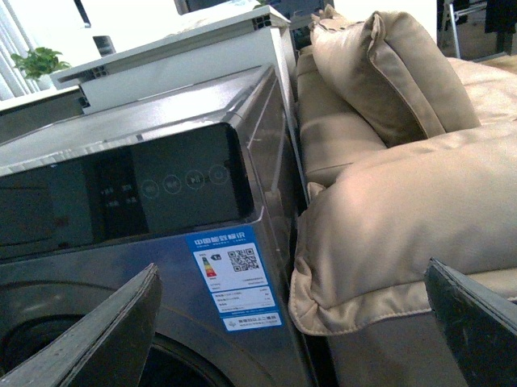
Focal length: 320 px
the blue label at (236, 277) left-right relation to gripper - Left.
Image up/down needed from the gripper's centerline for the blue label at (236, 277) - Down.
end effector approach offset of the blue label at (236, 277) - 16.7 cm.
